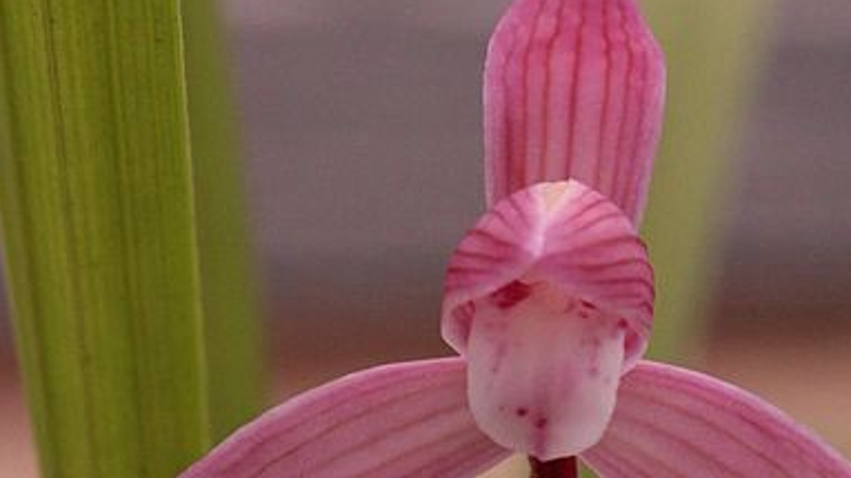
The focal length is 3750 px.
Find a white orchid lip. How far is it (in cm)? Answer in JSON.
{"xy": [547, 316], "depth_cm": 21.1}
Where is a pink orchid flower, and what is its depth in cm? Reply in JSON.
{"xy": [549, 370], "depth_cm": 21.0}
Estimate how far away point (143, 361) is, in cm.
22.9
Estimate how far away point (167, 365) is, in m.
0.229
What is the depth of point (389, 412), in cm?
21.4
